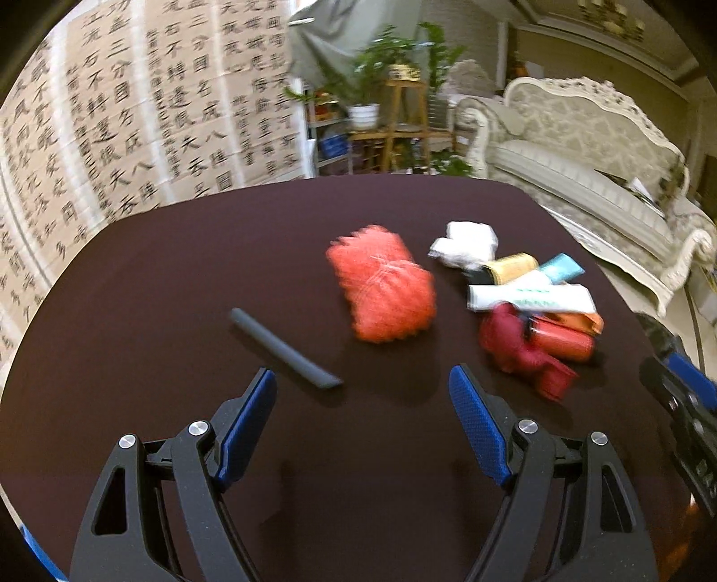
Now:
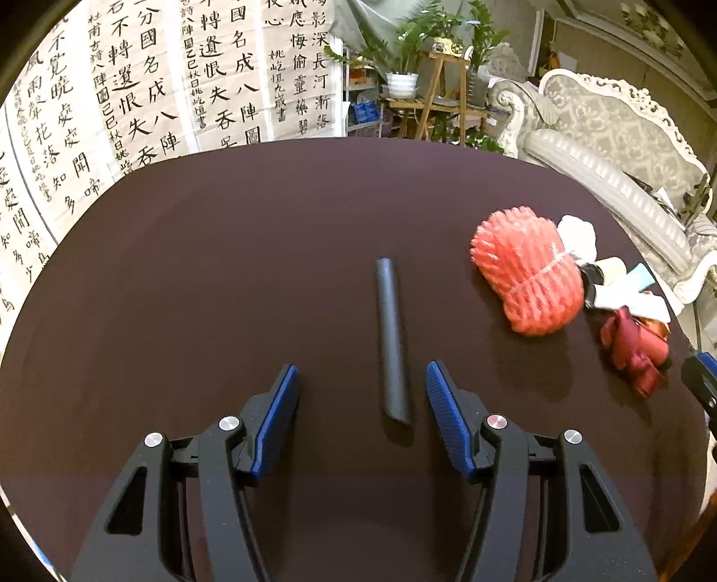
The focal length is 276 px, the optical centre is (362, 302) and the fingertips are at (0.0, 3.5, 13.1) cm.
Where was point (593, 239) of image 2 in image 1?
[490, 240]
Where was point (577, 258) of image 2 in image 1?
[469, 262]
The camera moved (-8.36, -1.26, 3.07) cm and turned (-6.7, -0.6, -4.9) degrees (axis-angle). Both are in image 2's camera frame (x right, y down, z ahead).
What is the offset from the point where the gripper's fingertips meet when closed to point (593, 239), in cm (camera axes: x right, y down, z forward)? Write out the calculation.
Match in image 1: (490, 240)
Lens distortion: too large to triangulate
Estimated depth ≈ 16.5 cm
Right of the camera ≈ 19.2 cm
Down from the camera ≈ -5.2 cm
Offset = (right, down, depth) − fingertips = (19.2, -5.2, 16.5) − (0.0, 3.5, 13.1) = (19.2, -8.7, 3.4) cm
Between the fingers? no
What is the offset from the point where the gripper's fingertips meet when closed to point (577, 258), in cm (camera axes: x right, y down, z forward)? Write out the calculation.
Match in image 1: (469, 262)
Lens distortion: too large to triangulate
Estimated depth ≈ 16.6 cm
Right of the camera ≈ 16.9 cm
Down from the camera ≈ -3.5 cm
Offset = (right, down, depth) − fingertips = (16.9, -3.5, 16.6) − (0.0, 3.5, 13.1) = (16.9, -7.0, 3.5) cm
Between the fingers? no
